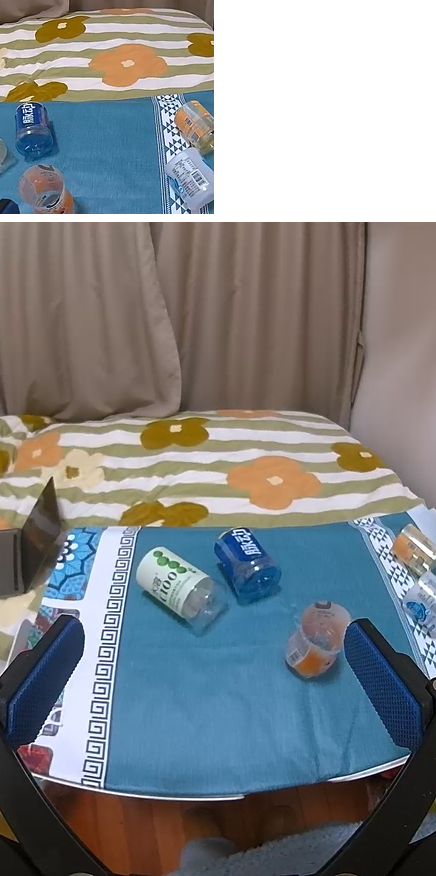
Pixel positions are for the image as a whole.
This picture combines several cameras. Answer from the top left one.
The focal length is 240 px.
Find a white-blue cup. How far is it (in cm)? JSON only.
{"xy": [192, 181], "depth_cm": 30.0}
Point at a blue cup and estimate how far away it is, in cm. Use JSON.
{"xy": [34, 131], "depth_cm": 36.4}
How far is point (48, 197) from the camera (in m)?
0.272
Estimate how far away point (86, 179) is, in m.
0.371
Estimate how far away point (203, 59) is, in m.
0.863
